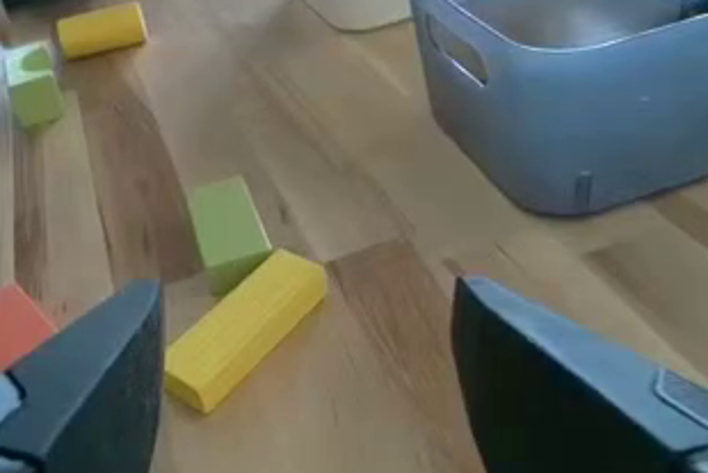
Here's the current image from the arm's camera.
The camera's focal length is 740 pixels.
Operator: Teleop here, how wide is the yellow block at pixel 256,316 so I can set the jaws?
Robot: The span of the yellow block at pixel 256,316 from edge to edge is 2.6 centimetres.
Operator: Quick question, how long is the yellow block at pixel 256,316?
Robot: Measured along its longest side, the yellow block at pixel 256,316 is about 7.5 centimetres.
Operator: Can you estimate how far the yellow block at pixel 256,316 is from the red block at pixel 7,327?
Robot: distance from the red block at pixel 7,327 to the yellow block at pixel 256,316 is roughly 10.1 centimetres
